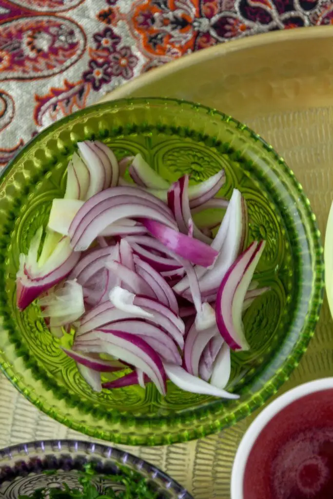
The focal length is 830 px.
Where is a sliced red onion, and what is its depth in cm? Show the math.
Location: (236, 296)
Edge pixels: (226, 341), (254, 241)
Span in pixels = √((254 − 226)² + (341 − 241)²) = 104 px
Physical span ≈ 4.8 cm
Distance from the camera = focal length × physical span ÷ span in pixels = 830 × 4.8 ÷ 104 = 38.3 cm
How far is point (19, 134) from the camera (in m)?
0.55
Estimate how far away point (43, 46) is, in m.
0.56
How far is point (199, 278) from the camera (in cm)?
39.0
